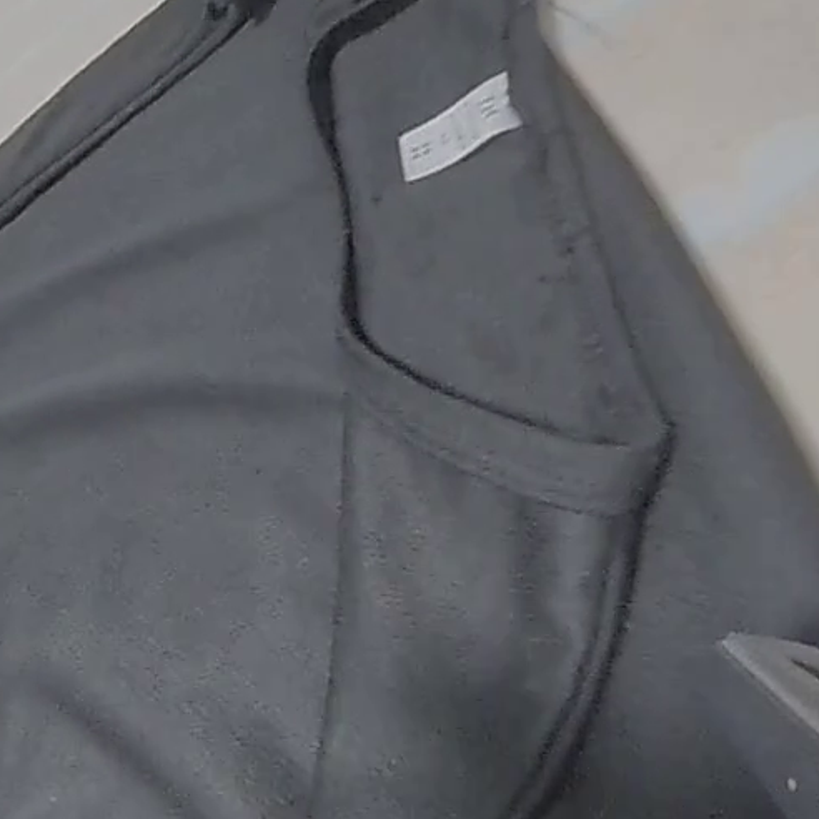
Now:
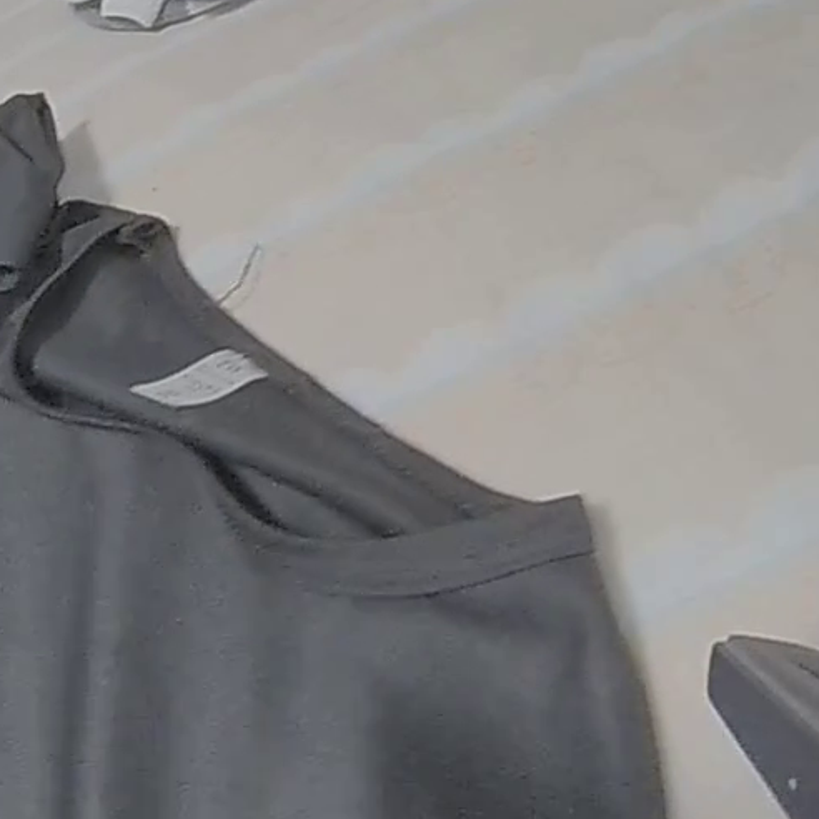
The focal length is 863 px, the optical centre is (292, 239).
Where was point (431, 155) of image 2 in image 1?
out of view
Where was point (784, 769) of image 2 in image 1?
on the gripper
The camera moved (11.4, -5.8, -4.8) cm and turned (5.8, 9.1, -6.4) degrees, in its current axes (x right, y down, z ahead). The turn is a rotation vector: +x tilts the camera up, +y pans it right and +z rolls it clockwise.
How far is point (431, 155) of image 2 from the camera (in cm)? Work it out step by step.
In image 1: out of view, so can't triangulate
Depth ≈ 27.1 cm
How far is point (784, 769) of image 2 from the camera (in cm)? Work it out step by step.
In image 1: it moves with the camera, so can't triangulate
Depth ≈ 7.5 cm
